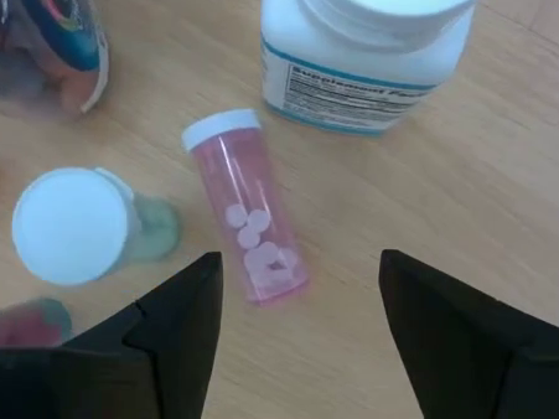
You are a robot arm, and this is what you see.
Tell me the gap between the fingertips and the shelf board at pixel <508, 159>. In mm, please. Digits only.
98
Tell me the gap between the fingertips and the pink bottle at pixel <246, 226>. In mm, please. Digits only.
32
